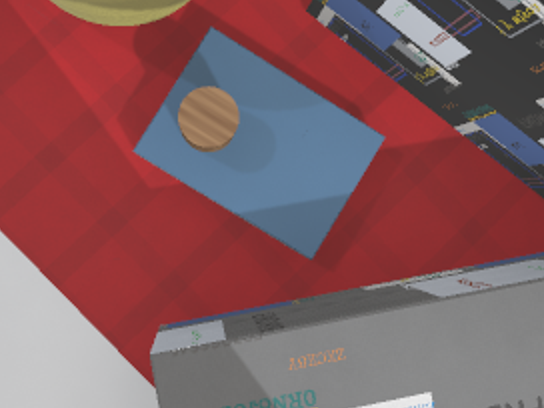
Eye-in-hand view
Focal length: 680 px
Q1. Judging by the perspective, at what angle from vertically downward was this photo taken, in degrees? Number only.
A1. 6

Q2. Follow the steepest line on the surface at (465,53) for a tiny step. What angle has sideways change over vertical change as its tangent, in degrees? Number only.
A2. 0

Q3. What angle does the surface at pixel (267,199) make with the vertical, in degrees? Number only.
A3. 90

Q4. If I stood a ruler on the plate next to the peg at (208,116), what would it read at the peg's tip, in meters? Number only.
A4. 0.018

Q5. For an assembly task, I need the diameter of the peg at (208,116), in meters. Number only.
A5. 0.018

